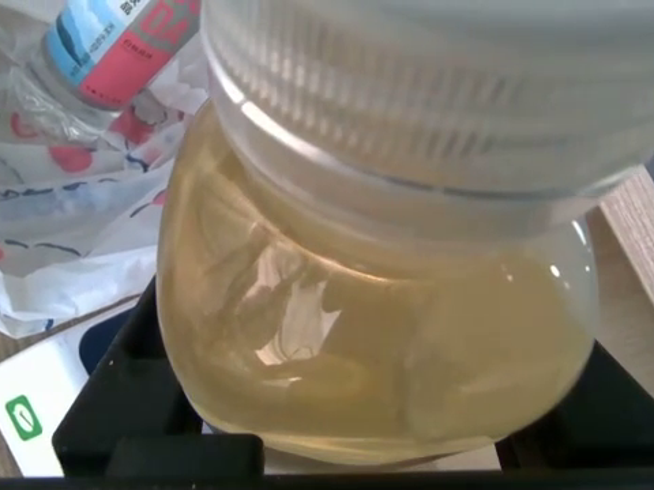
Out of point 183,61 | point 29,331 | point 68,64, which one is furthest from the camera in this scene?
point 183,61

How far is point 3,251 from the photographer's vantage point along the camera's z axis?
0.20m

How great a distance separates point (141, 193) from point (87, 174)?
0.05m

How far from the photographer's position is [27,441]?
192 millimetres

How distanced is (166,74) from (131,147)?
2.33 inches

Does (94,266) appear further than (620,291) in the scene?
No

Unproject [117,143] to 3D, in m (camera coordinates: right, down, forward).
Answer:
(-0.149, -0.073, 0.305)

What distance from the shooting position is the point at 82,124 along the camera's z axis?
279mm

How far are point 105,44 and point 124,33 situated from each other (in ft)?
0.05

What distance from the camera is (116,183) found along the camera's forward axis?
0.903ft

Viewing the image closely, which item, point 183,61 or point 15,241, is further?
point 183,61

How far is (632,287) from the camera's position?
0.26m

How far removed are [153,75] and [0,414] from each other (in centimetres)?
18.8

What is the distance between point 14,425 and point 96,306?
0.07 meters

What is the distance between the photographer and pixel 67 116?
27.2cm

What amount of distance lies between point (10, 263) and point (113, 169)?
118mm

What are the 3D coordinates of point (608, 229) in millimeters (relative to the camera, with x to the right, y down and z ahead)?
(156, -9, 258)

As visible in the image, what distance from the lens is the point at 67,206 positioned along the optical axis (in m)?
0.25

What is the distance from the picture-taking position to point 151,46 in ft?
0.72

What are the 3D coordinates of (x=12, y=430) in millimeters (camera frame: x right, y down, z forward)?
(-145, 86, 193)

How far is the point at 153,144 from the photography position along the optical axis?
0.32 metres

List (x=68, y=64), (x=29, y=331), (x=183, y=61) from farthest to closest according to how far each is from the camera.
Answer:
(x=183, y=61), (x=68, y=64), (x=29, y=331)
